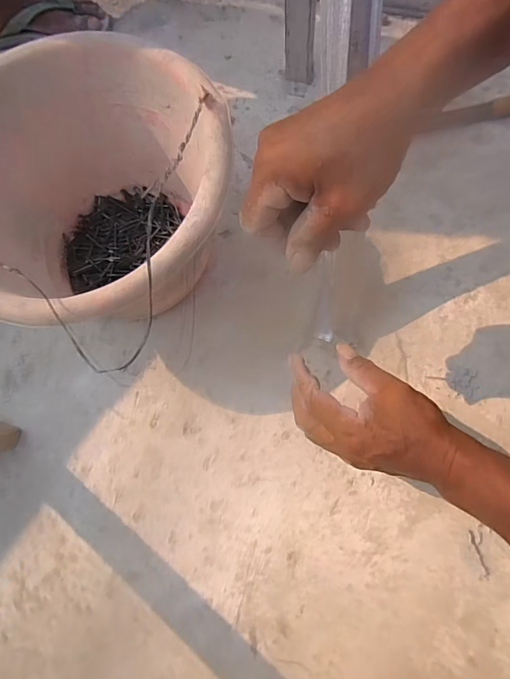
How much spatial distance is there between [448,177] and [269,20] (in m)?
0.42

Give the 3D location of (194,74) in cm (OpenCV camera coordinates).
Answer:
(-5.5, -24.5, 36.0)

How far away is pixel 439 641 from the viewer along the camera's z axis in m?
0.41

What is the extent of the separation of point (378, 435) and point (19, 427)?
0.39 metres

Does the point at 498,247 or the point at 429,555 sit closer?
the point at 429,555

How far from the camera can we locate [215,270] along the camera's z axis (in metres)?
0.52

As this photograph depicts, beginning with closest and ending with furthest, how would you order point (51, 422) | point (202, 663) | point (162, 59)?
point (162, 59)
point (202, 663)
point (51, 422)

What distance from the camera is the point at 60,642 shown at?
17.03 inches

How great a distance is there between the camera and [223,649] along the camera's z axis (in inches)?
16.57

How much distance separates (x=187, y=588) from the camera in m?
0.44

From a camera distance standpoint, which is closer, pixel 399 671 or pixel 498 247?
pixel 399 671

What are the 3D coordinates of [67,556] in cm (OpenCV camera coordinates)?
(-18.4, 20.9, 45.6)

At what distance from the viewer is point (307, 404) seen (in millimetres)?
341

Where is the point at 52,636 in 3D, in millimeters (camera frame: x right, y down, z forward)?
(-185, 268, 435)

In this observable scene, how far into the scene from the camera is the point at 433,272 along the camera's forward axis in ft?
1.64

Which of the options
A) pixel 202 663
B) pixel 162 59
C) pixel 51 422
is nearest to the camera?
pixel 162 59

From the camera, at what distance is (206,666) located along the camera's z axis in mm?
421

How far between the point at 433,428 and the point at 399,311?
204mm

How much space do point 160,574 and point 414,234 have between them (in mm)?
467

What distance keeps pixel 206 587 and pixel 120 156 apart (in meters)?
0.48

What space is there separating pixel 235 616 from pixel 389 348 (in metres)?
0.30

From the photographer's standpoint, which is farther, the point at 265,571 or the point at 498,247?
the point at 498,247

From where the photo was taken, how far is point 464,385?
0.46 meters
